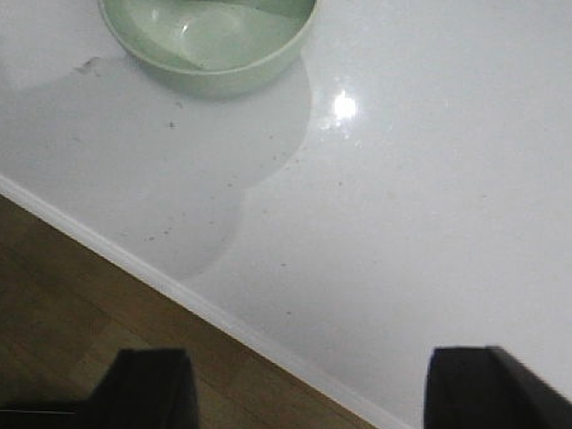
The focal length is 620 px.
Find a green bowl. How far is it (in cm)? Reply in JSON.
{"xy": [211, 6], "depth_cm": 44.1}
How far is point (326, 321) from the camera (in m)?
0.36
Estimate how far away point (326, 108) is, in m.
0.41
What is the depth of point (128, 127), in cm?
40.4
